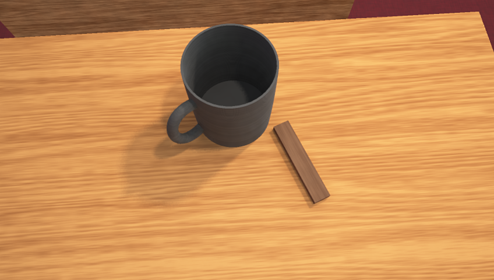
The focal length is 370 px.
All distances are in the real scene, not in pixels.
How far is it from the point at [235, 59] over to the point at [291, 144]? around 0.100 metres
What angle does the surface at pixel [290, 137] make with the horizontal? around 0 deg
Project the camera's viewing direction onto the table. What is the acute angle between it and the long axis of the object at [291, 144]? around 26 deg
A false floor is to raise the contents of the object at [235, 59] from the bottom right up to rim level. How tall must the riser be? around 0.089 metres
